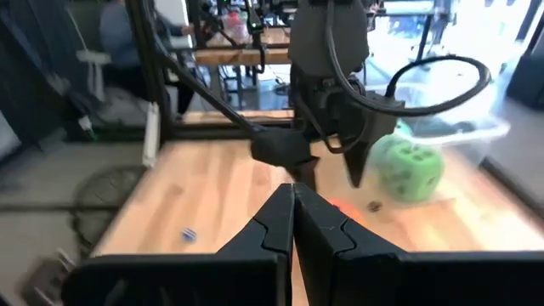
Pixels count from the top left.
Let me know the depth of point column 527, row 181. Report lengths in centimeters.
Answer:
180.0 cm
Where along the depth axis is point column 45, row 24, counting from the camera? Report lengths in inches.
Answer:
96.6 in
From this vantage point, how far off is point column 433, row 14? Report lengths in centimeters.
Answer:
367.3 cm
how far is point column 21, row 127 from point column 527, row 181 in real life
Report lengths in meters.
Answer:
3.699 m
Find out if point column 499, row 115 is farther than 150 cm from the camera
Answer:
yes
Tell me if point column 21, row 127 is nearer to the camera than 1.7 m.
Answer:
no
